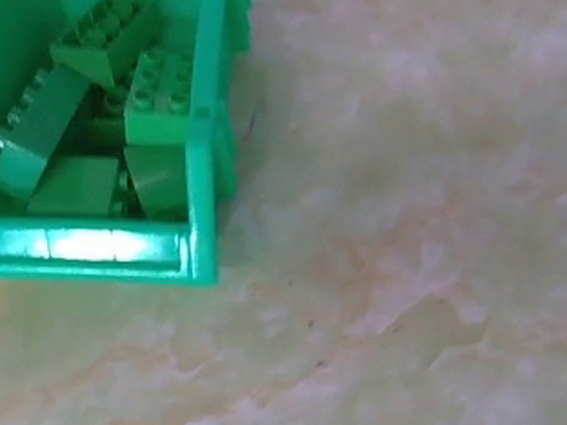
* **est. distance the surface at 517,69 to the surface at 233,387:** 0.220 meters
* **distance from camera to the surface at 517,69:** 0.373 meters
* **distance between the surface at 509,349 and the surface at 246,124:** 0.173 meters
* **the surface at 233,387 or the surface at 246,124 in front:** The surface at 233,387
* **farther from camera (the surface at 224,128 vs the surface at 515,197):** The surface at 515,197
